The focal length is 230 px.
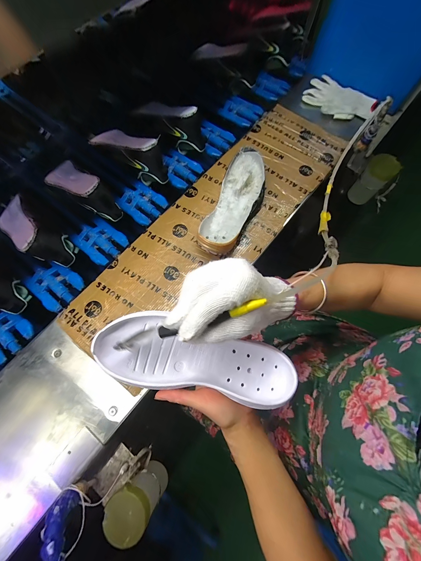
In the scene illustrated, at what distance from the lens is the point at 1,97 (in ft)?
2.277

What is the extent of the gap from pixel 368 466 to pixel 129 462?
40.5 cm

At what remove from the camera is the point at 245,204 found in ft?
1.696

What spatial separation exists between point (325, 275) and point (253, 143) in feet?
1.433

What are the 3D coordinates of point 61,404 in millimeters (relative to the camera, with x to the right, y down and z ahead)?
(-267, 222, 409)

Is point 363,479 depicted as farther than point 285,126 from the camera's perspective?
No

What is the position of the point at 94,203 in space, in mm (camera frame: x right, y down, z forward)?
(-255, -168, 511)

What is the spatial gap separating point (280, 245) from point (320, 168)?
626 millimetres

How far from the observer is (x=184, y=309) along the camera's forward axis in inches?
9.31

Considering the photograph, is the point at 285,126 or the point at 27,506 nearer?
the point at 27,506

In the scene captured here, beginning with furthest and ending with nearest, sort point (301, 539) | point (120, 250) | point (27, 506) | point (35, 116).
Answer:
point (35, 116) > point (120, 250) > point (27, 506) > point (301, 539)

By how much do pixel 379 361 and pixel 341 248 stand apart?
169.2 cm

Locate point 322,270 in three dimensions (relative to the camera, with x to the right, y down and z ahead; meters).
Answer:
(0.168, -0.015, 0.353)

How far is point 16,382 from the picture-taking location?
419 millimetres

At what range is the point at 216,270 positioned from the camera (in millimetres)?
248

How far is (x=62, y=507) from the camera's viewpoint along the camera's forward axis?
32.2 centimetres

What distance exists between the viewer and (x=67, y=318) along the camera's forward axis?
0.452 meters

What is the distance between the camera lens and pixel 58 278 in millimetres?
515

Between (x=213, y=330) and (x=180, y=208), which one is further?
(x=180, y=208)

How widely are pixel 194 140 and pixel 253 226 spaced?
0.278m

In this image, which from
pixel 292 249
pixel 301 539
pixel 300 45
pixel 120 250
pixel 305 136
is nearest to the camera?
pixel 301 539

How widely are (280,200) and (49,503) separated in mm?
707

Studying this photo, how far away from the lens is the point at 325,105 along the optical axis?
0.620 m
